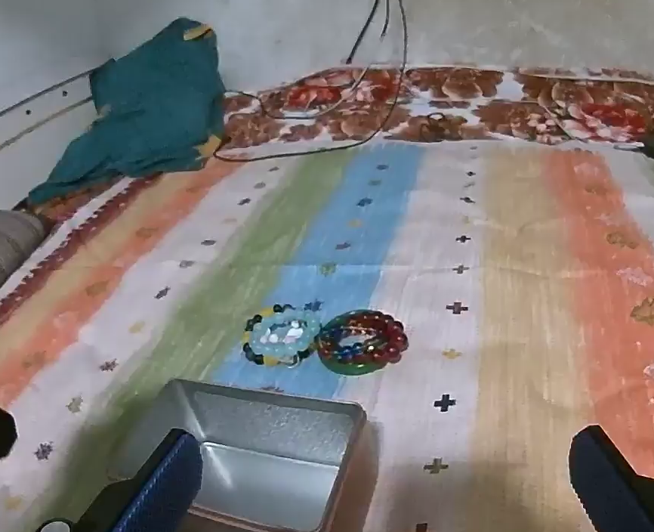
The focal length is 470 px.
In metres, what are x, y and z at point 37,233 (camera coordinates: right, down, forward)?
(-0.549, -0.073, 0.753)

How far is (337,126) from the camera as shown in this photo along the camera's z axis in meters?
0.947

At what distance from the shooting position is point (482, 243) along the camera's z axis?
0.496 meters

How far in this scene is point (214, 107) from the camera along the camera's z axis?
1.078m

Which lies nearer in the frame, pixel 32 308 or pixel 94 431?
pixel 94 431

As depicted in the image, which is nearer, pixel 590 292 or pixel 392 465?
pixel 392 465

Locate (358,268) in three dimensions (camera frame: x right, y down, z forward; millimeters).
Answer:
(34, 3, 500)

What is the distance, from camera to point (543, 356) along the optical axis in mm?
345

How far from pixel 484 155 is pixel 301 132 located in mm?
394

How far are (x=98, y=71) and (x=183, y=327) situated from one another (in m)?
1.154

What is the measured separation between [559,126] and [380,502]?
791 millimetres

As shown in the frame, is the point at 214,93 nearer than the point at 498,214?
No

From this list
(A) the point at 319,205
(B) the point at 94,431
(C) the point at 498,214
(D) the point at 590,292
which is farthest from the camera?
(A) the point at 319,205

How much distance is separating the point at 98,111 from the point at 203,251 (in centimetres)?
91.9

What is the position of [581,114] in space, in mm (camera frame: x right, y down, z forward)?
(499, -319, 800)

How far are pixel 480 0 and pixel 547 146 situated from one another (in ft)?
1.453

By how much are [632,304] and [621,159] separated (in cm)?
42.3

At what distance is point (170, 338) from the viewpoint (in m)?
0.451

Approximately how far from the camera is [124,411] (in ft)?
1.209

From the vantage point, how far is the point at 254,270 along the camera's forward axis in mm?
537

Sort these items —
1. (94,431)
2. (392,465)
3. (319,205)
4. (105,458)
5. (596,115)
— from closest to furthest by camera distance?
1. (392,465)
2. (105,458)
3. (94,431)
4. (319,205)
5. (596,115)

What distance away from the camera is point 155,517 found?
8.3 cm

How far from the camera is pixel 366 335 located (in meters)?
0.403
